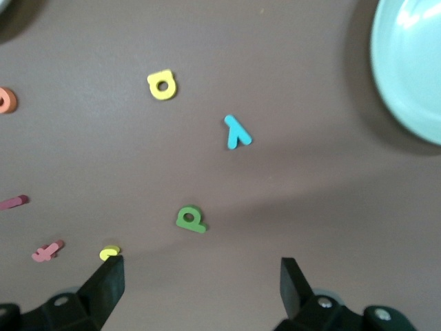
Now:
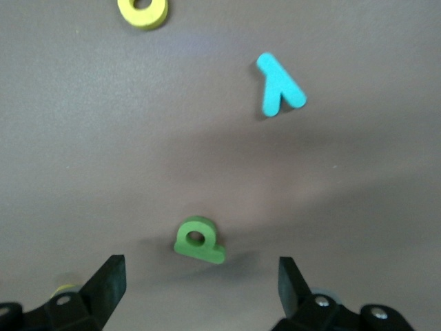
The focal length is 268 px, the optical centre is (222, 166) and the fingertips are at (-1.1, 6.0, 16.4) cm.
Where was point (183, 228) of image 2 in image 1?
[181, 211]
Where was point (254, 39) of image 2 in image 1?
[223, 106]
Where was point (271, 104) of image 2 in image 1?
[232, 142]
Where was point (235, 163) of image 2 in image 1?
[212, 174]
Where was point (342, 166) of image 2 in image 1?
[275, 177]
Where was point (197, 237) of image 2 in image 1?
[189, 217]
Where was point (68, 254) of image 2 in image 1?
[112, 227]
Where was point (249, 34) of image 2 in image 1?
[220, 103]
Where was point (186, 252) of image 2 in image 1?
[183, 225]
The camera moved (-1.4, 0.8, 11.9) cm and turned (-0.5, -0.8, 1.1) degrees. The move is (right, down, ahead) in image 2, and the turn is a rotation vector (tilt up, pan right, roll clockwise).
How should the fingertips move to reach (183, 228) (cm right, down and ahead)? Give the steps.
Same point in image 1: (181, 211)
Lens distortion: small
With the camera's turn undone = (181, 211) rotated by (0.5, 0.8, -1.1) degrees = (186, 209)
Parallax in y = 209 - 228 = -19 px
Pixels from centre = 209 - 166 = 43 px
Depth = (focal length * move down - pixels from centre * move ahead) / parallax = (268 * 0.8 - 43 * 11.9) / (-19) = (214.4 - 511.7) / (-19) = -297.3 / (-19) = 15.6 cm
Right of the camera = (x - centre x) * depth / focal length = (183 - 222) * 15.6 / 268 = -2.3 cm
Down from the camera = (y - centre y) * depth / focal length = (228 - 166) * 15.6 / 268 = 3.6 cm
From the fingertips = (right, down, depth) - fingertips = (-2.3, 3.6, 15.6) - (-1.1, 6.0, 16.4) = (-1.2, -2.4, -0.8) cm
Would closing now pinch that exact spot? no
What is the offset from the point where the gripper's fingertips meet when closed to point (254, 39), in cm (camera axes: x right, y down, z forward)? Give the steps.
Same point in image 1: (223, 106)
Lens distortion: small
With the camera's turn undone = (223, 106) rotated by (0.5, 0.8, -1.1) degrees = (226, 103)
Parallax in y = 103 - 39 = 64 px
Pixels from centre = 103 - 166 = -63 px
Depth = (focal length * move down - pixels from centre * move ahead) / parallax = (268 * 0.8 - (-63) * 11.9) / 64 = (214.4 - (-749.7)) / 64 = 964.1 / 64 = 15.1 cm
Right of the camera = (x - centre x) * depth / focal length = (254 - 222) * 15.1 / 268 = 1.8 cm
Down from the camera = (y - centre y) * depth / focal length = (39 - 166) * 15.1 / 268 = -7.2 cm
From the fingertips = (right, down, depth) - fingertips = (1.8, -7.2, 15.1) - (-1.1, 6.0, 16.4) = (2.9, -13.2, -1.3) cm
Would closing now pinch that exact spot? no
